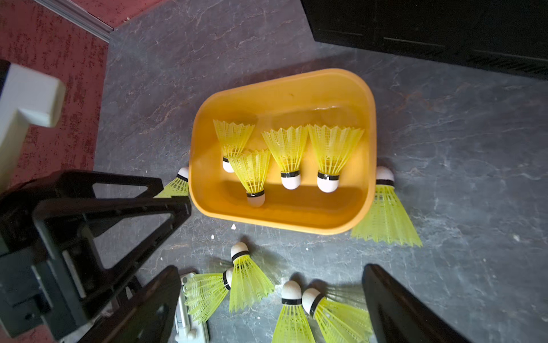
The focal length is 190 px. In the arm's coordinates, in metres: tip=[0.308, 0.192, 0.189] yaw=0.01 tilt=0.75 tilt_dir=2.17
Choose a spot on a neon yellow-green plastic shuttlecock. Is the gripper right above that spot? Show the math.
Neon yellow-green plastic shuttlecock: pixel (252, 286)
Spot straight below the gripper: (322, 237)
Offset right in the picture ≈ -0.097 m
Offset up in the picture ≈ -0.068 m
Picture right, in the arm's axes = (cos(yaw), sin(yaw)) = (cos(0.01), sin(0.01)) = (1.000, 0.010)
Picture up, in the arm's axes = (-sin(yaw), cos(yaw)) = (-0.010, 1.000)
Move = offset right · picture right + offset up · picture up = -0.097 · (1.000, 0.010) + (-0.068) · (-0.010, 1.000) = (-0.096, -0.069) m
Goal = tip + move = (0.308, 0.192) + (-0.096, -0.069) = (0.212, 0.123) m
Distance to move = √((-0.096)² + (-0.069)²) = 0.118 m
Lined up (within 0.02 m)? 0.118 ≥ 0.02, so no
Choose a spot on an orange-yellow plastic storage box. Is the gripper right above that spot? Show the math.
Orange-yellow plastic storage box: pixel (328, 97)
Spot straight below the gripper: (322, 237)
Offset right in the picture ≈ 0.003 m
Offset up in the picture ≈ 0.157 m
Picture right, in the arm's axes = (cos(yaw), sin(yaw)) = (cos(0.01), sin(0.01)) = (1.000, 0.010)
Picture up, in the arm's axes = (-sin(yaw), cos(yaw)) = (-0.010, 1.000)
Move = offset right · picture right + offset up · picture up = 0.003 · (1.000, 0.010) + 0.157 · (-0.010, 1.000) = (0.001, 0.157) m
Goal = tip + move = (0.308, 0.192) + (0.001, 0.157) = (0.309, 0.349) m
Distance to move = √(0.001² + 0.157²) = 0.157 m
Lined up (within 0.02 m)? 0.157 ≥ 0.02, so no
